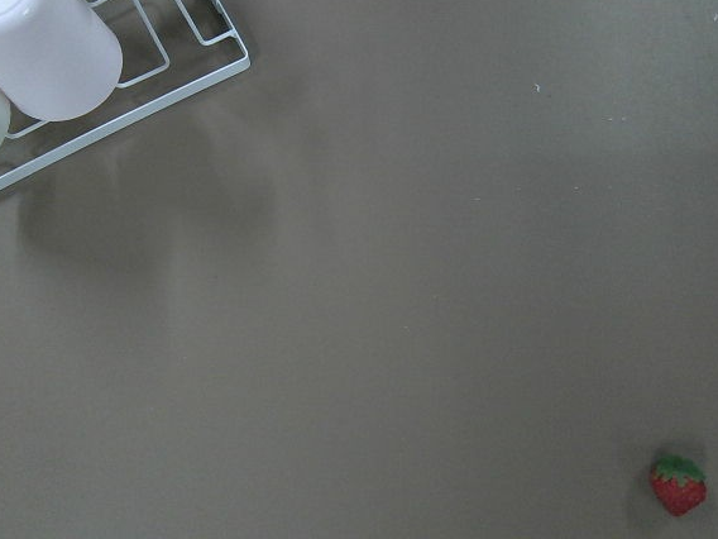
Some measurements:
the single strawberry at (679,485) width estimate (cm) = 3
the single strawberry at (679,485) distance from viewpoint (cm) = 37
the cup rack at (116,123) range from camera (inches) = 17
